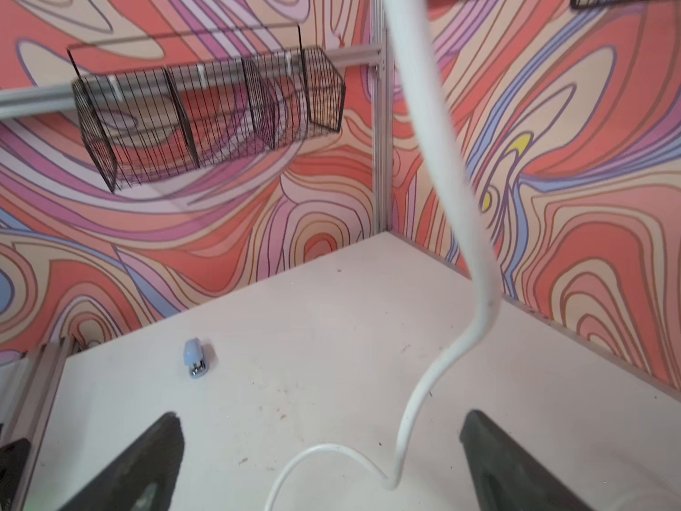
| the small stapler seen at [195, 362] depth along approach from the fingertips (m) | 0.273 |
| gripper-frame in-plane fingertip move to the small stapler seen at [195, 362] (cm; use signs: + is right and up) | -18.8, -24.6 |
